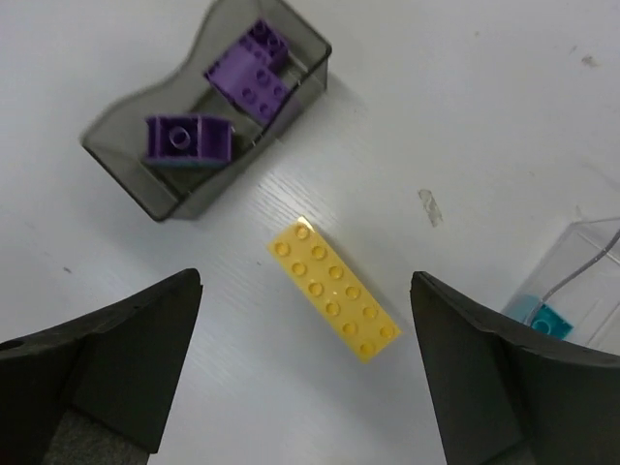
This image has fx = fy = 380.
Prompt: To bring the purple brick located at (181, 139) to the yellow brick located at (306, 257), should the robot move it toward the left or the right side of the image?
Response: right

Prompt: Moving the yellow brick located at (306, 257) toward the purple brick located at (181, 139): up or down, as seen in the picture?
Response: up

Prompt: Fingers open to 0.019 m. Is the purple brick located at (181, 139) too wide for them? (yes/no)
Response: yes

